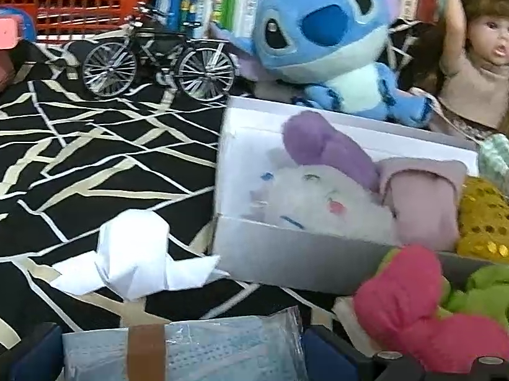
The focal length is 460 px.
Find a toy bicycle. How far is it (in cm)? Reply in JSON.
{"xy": [197, 67], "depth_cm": 51.4}
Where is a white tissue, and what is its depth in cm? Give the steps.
Pixel: (132, 263)
Opposite edges: (125, 211), (141, 297)
Size in the image = √((141 - 125)² + (297 - 211)²) = 87 px
Real size ≈ 4.0 cm
Depth = focal length × real size / size in the image = 460 × 4.0 / 87 = 21.1 cm
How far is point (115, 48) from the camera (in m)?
0.493
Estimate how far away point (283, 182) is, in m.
0.248
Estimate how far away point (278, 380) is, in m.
0.138
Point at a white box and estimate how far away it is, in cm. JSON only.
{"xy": [256, 252], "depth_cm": 22.3}
